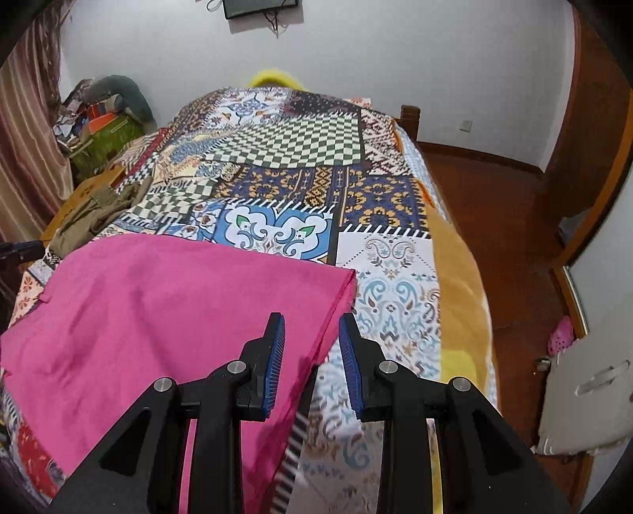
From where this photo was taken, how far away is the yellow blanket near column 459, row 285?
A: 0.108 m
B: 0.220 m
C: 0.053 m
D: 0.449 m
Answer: B
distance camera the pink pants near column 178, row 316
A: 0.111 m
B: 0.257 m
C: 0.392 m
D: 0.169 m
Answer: D
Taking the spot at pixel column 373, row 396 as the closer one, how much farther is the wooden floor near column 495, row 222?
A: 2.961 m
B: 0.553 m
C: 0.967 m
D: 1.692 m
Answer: C
